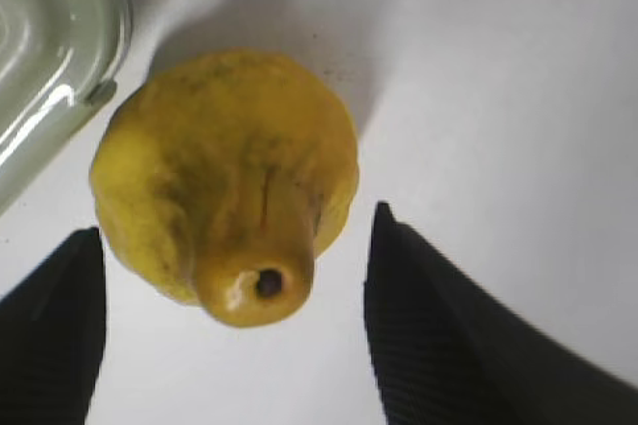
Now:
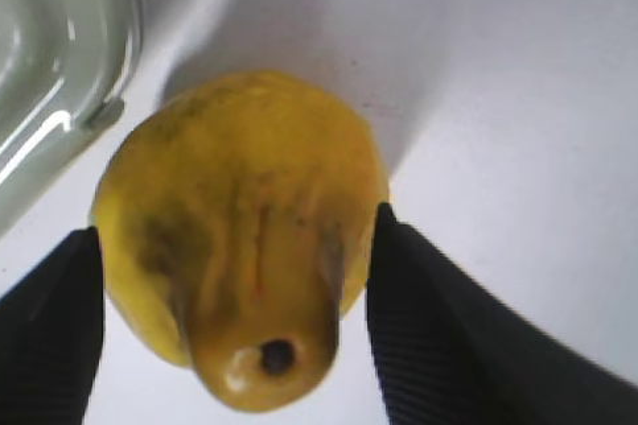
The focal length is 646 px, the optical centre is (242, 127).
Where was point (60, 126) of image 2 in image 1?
[65, 99]
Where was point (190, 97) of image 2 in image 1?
[174, 73]
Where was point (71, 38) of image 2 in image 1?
[74, 26]
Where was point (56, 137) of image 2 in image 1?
[61, 112]
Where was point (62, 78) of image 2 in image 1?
[67, 60]
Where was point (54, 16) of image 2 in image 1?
[59, 7]
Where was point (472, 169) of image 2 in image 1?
[421, 129]
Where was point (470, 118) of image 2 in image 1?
[418, 84]
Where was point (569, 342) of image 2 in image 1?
[511, 276]
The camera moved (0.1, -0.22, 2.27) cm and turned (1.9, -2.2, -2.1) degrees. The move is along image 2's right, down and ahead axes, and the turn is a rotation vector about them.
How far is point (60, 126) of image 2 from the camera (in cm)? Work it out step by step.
In image 1: (65, 99)
Lens distortion: small
Corrected for the turn = (65, 99) rotated by (-1.9, 2.2, 2.1) degrees = (92, 115)
Parallax in x = 92 − 60 = 32 px
Pixels from centre = 92 − 242 = -150 px
Depth = (focal length × move right − pixels from centre × move ahead) / parallax = (646 × 0.1 − (-150) × 2.27) / 32 = (64.6 − (-340.5)) / 32 = 405.1 / 32 = 12.7 cm
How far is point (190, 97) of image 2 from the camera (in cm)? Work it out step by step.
In image 1: (174, 73)
Lens distortion: small
Corrected for the turn = (174, 73) rotated by (-1.9, 2.2, 2.1) degrees = (201, 93)
Parallax in x = 201 − 190 = 11 px
Pixels from centre = 201 − 242 = -41 px
Depth = (focal length × move right − pixels from centre × move ahead) / parallax = (646 × 0.1 − (-41) × 2.27) / 11 = (64.6 − (-93.07)) / 11 = 157.67 / 11 = 14.3 cm
